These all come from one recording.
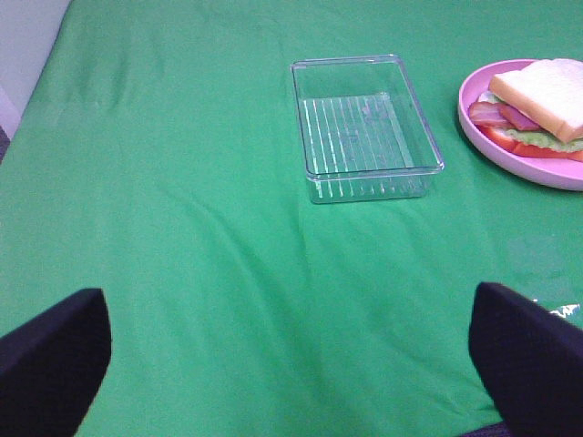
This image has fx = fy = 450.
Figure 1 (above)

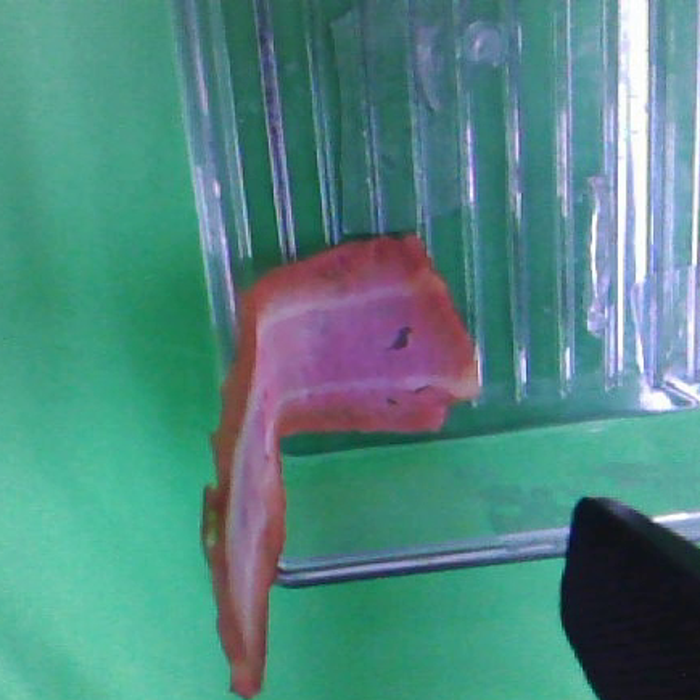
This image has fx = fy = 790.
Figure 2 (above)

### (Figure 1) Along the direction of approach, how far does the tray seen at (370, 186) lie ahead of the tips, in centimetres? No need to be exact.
33 cm

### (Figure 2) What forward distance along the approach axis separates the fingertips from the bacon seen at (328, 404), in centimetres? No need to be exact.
8 cm

